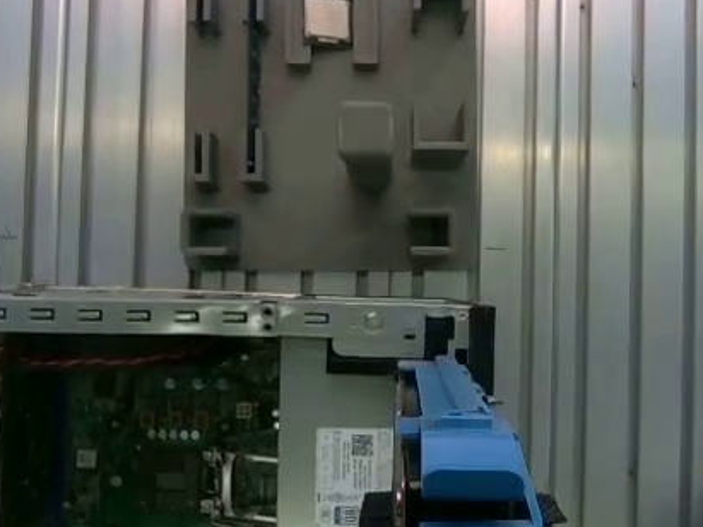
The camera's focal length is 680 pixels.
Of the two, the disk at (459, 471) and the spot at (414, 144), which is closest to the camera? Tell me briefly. The disk at (459, 471), by the look of it.
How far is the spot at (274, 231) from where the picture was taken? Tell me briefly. Close to 48.7 cm.
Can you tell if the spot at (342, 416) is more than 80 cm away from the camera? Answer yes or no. no
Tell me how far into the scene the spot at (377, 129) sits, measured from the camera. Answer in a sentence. Its depth is about 34.5 cm.
